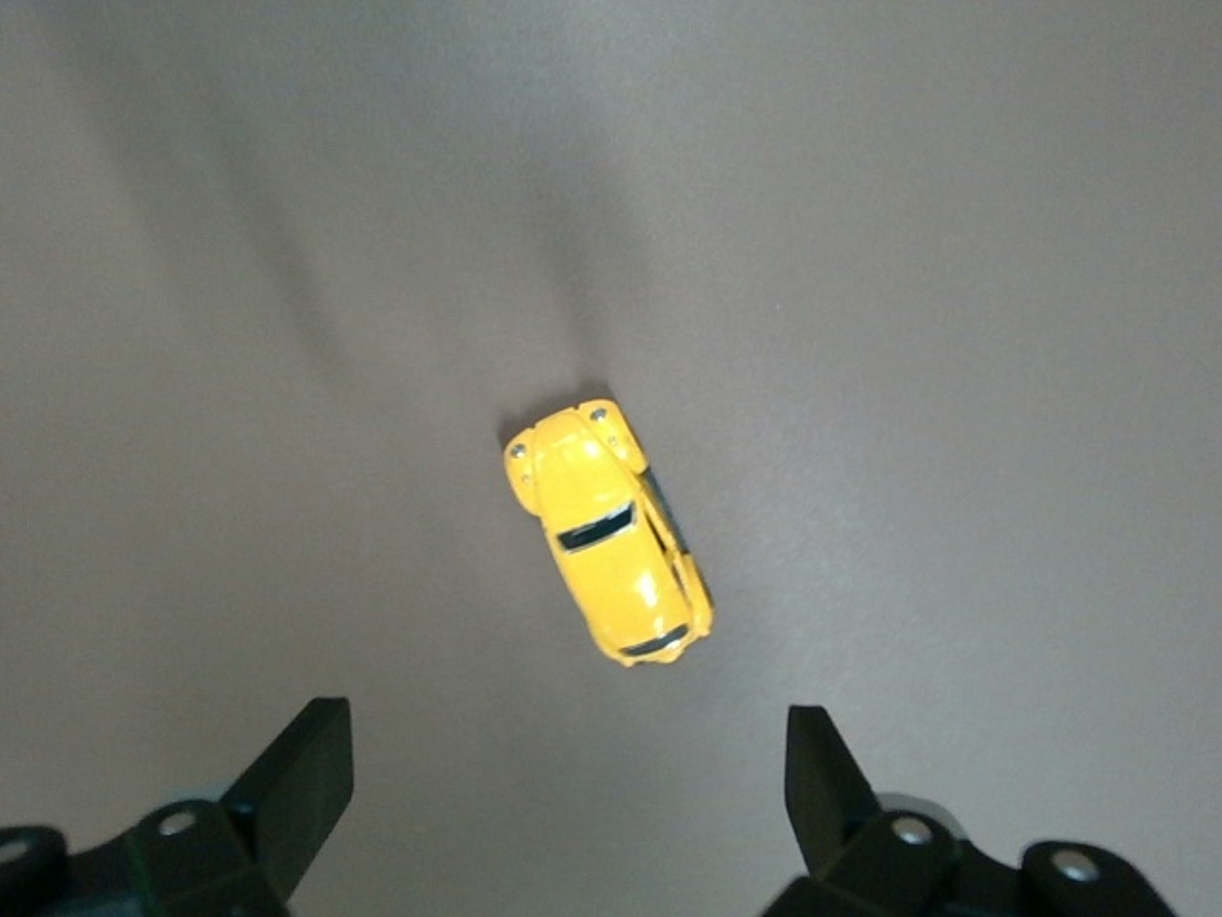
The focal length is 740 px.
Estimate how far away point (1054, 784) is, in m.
0.332
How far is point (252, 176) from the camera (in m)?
0.249
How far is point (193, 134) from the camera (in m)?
0.245
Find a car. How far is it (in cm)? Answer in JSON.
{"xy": [579, 472], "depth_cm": 25.5}
